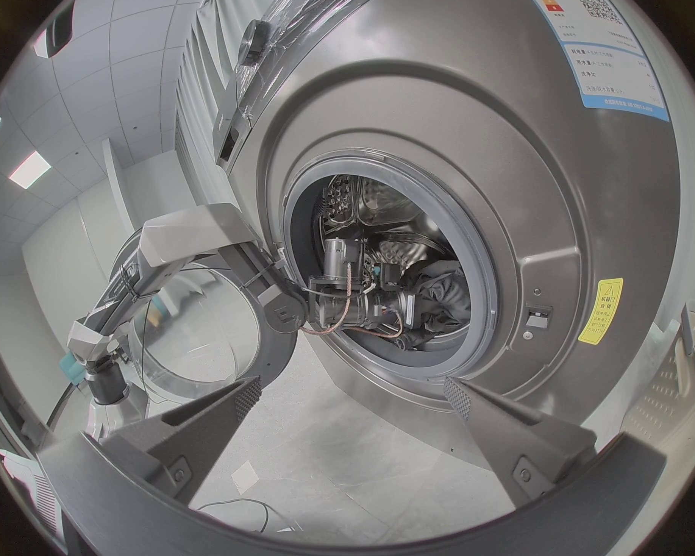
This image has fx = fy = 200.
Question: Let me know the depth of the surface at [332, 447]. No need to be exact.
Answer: The surface at [332, 447] sits about 18 in away.

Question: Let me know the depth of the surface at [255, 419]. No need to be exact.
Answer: The surface at [255, 419] sits about 25 in away.

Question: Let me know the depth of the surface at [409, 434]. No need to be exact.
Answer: The surface at [409, 434] sits about 17 in away.

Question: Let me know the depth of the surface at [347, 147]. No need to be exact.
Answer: The surface at [347, 147] sits about 7 in away.

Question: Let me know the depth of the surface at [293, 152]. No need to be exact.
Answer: The surface at [293, 152] sits about 8 in away.

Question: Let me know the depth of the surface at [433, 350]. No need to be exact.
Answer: The surface at [433, 350] sits about 11 in away.

